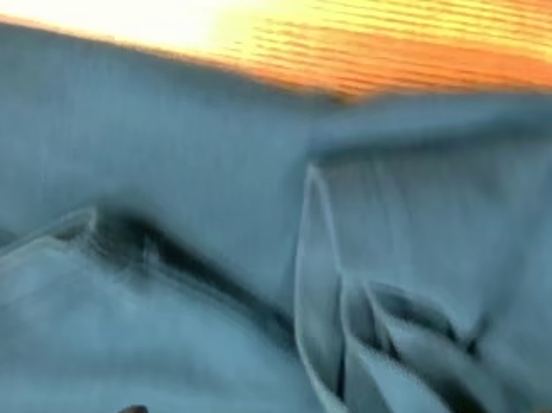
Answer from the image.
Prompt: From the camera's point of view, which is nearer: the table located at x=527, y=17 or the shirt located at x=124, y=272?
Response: The table.

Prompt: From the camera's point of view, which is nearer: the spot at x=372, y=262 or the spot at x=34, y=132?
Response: The spot at x=372, y=262.

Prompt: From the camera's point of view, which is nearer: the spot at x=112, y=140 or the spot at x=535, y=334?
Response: The spot at x=535, y=334.

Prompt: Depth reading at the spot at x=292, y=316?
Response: About 225mm.

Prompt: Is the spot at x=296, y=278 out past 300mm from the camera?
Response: No.

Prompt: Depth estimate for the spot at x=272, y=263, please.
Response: About 224mm.

